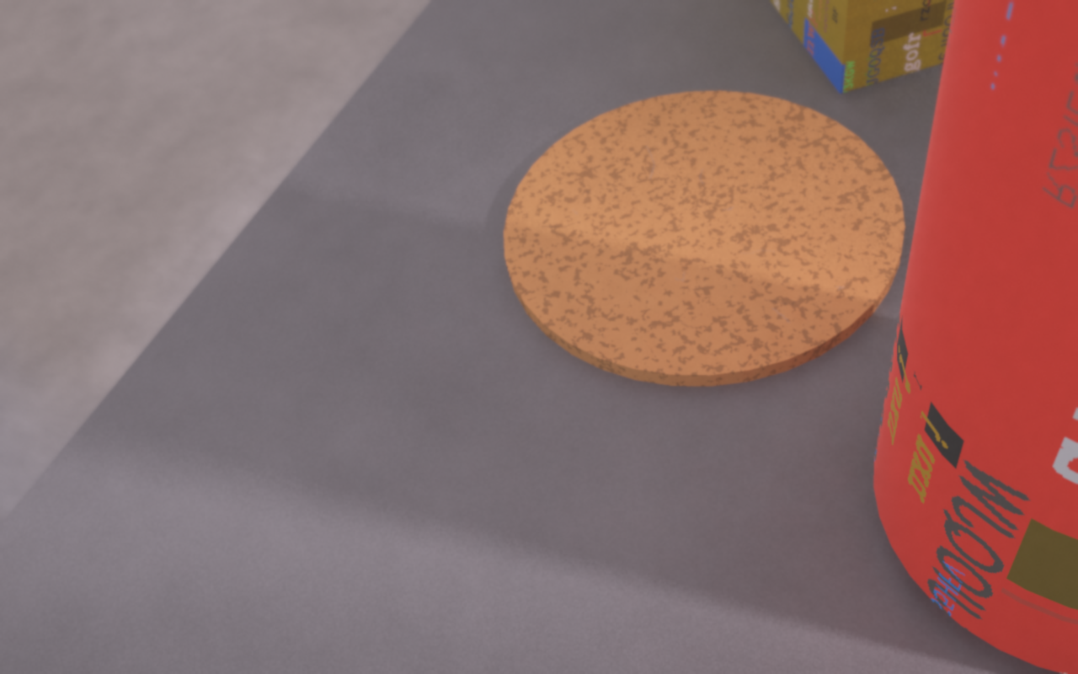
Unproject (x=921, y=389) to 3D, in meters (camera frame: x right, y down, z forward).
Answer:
(0.057, 0.008, 0.160)

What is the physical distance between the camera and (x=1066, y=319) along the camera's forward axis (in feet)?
0.400

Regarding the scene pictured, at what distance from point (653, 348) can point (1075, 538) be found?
101 millimetres

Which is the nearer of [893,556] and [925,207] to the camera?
[925,207]

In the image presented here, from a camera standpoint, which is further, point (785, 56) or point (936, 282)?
point (785, 56)

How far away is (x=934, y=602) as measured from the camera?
18.6 cm

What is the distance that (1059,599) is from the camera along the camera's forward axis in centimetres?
16.0

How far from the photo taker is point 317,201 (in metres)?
0.285

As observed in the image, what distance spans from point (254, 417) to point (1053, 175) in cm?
17.8

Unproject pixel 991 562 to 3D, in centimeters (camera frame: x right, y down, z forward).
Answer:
(6.9, 3.4, 16.4)

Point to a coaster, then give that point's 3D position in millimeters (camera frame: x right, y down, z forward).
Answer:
(704,238), at (38, -23, 251)

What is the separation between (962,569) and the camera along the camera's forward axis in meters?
0.172

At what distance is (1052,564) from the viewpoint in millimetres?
154

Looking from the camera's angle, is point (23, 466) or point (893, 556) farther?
point (23, 466)

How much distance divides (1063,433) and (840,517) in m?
0.075

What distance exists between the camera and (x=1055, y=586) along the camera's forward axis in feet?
0.519

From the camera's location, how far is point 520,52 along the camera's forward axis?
31.3cm

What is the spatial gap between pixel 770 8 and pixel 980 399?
7.66 inches
